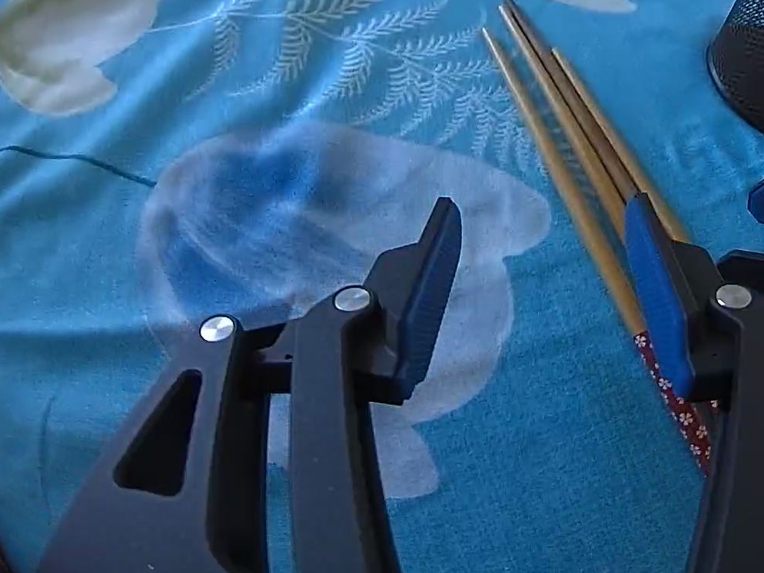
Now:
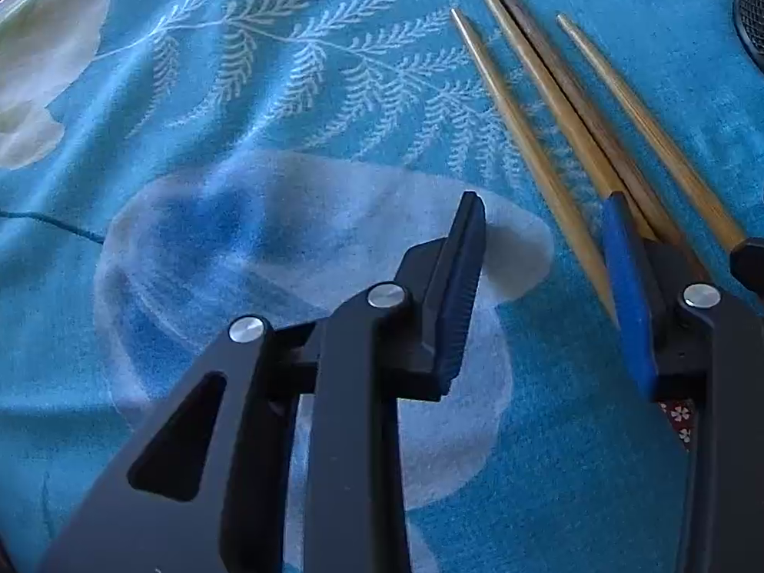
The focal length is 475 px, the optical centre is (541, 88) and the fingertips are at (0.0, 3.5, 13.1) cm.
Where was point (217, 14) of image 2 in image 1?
[276, 8]
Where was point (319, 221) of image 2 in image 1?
[364, 182]
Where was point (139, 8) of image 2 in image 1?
out of view
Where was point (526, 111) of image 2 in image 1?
[539, 113]
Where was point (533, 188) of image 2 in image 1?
[537, 173]
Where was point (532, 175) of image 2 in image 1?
[538, 162]
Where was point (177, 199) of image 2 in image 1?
[235, 155]
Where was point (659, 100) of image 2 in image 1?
[639, 117]
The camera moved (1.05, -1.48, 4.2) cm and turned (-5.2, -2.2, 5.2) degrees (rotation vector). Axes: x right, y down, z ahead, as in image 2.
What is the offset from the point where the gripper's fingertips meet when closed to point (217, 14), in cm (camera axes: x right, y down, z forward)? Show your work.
In image 1: (276, 8)
Lens distortion: too large to triangulate
Depth ≈ 16.4 cm
Right of the camera ≈ -13.7 cm
Down from the camera ≈ -3.1 cm
Offset = (right, down, depth) - fingertips = (-13.7, -3.1, 16.4) - (0.0, 3.5, 13.1) = (-13.7, -6.6, 3.3) cm
If I closed now, would that point be between the fingertips? no
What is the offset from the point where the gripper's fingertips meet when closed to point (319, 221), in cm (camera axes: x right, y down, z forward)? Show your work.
In image 1: (364, 182)
Lens distortion: too large to triangulate
Depth ≈ 12.8 cm
Right of the camera ≈ -6.7 cm
Down from the camera ≈ 4.0 cm
Offset = (right, down, depth) - fingertips = (-6.7, 4.0, 12.8) - (0.0, 3.5, 13.1) = (-6.7, 0.5, -0.3) cm
If I closed now, would that point be between the fingertips? no
